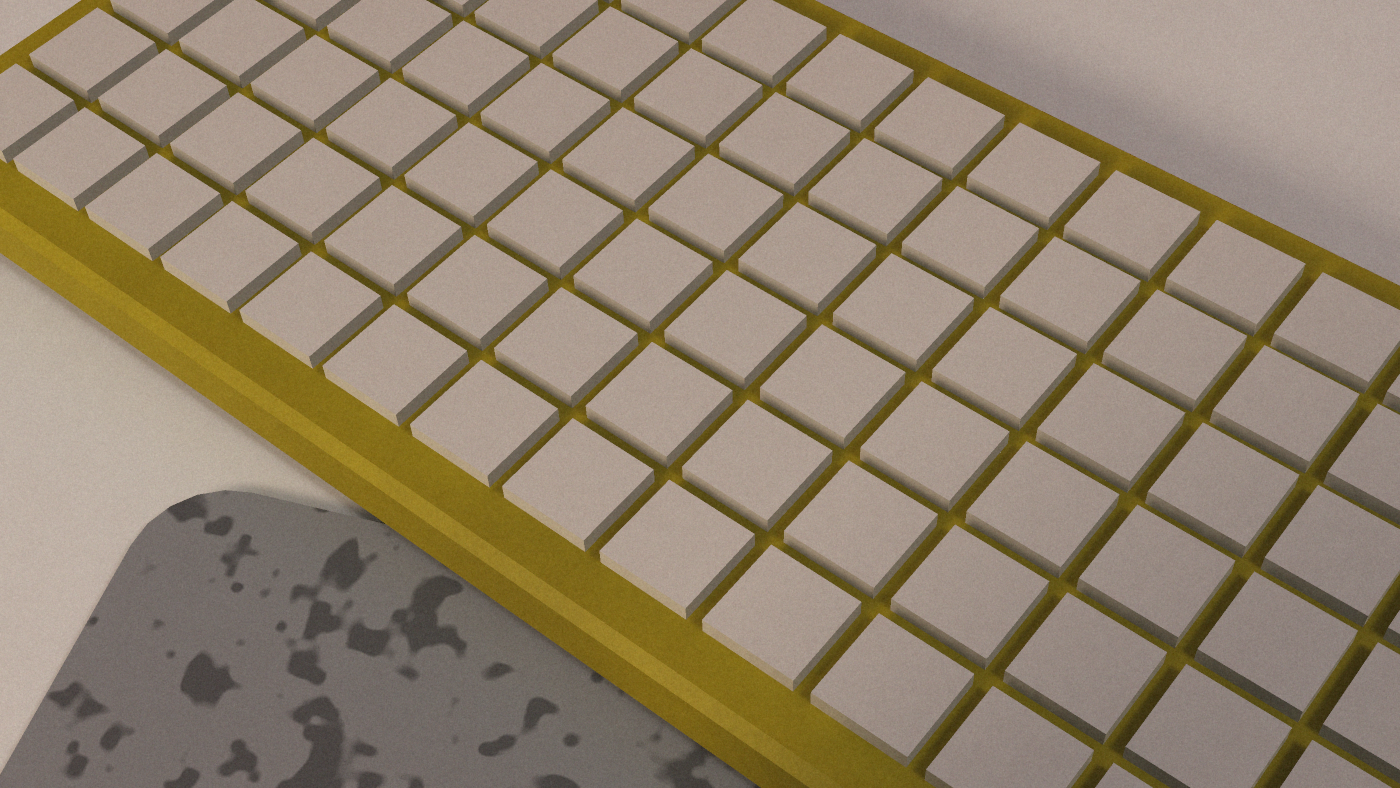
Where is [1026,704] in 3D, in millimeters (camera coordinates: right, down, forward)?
(45, 43, 266)

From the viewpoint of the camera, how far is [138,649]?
0.292m

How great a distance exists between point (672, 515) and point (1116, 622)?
0.065 m

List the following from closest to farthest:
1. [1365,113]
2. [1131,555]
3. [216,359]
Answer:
[1131,555] < [216,359] < [1365,113]

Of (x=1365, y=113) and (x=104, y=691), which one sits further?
(x=1365, y=113)

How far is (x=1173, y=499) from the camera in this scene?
0.929ft

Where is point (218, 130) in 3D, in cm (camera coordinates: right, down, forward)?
(-8.4, -4.6, 33.7)

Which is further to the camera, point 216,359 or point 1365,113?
point 1365,113

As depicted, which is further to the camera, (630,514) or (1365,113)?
(1365,113)

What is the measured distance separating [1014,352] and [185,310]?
0.133 meters

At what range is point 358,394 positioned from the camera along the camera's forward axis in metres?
0.302

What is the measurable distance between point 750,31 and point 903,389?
0.084m

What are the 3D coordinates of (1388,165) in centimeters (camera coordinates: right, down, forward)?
(12.4, -4.1, 35.0)

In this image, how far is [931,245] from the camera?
31.6 cm

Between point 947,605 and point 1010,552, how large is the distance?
0.050 ft

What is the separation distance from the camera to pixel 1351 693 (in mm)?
263

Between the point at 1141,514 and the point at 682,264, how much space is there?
8.4cm

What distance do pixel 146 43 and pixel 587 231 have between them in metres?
0.095

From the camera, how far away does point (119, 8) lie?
360 mm

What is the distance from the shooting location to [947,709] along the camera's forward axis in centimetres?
26.4

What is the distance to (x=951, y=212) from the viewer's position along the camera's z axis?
32.0 cm

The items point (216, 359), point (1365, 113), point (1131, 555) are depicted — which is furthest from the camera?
point (1365, 113)

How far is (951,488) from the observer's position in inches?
11.24
